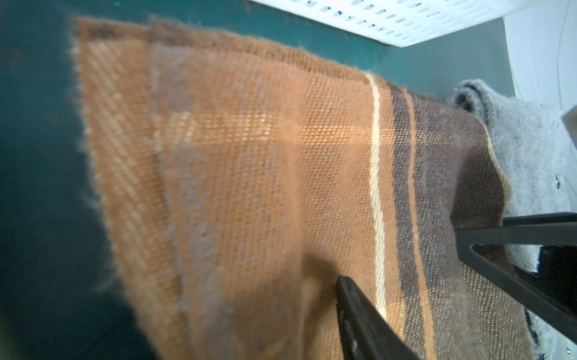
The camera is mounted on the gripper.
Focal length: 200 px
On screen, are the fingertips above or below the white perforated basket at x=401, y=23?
below

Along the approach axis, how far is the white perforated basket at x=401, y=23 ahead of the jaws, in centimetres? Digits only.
10.6

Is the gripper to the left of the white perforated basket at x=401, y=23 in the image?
yes

